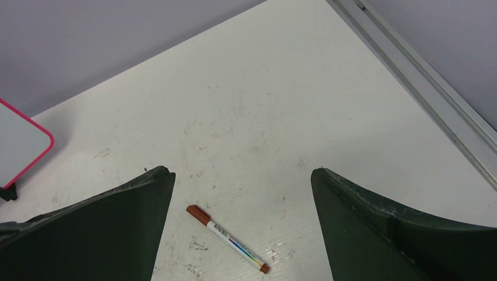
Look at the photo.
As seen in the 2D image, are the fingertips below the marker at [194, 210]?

No.

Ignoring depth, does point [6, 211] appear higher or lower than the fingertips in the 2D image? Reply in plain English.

In the 2D image, point [6, 211] appears lower than the fingertips.

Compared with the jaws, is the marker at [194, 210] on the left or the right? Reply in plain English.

To center on the marker at [194, 210], the arm must translate left.

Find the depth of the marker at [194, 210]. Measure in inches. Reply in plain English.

In this image, the depth of the marker at [194, 210] is roughly 14.4 inches.

